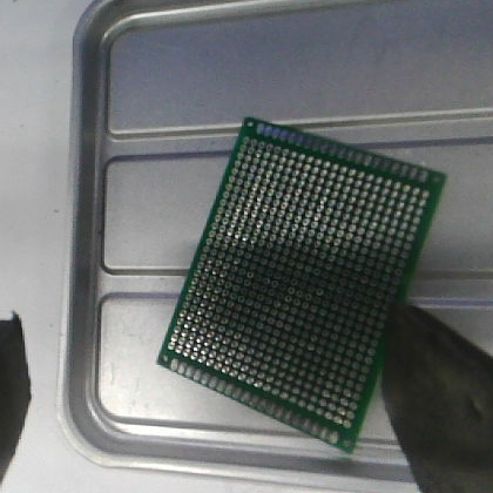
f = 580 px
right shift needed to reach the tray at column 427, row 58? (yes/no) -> yes
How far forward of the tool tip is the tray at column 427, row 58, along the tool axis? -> around 0.078 metres
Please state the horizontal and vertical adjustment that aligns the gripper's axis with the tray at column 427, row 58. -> right: 0.065 metres; up: 0.049 metres
